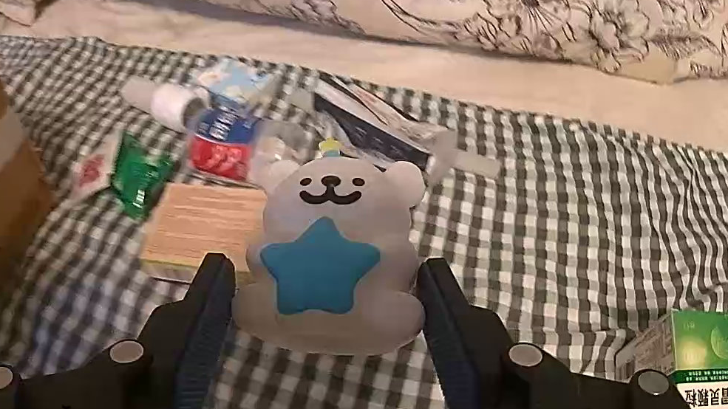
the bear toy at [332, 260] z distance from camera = 11 cm
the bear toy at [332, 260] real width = 4 cm
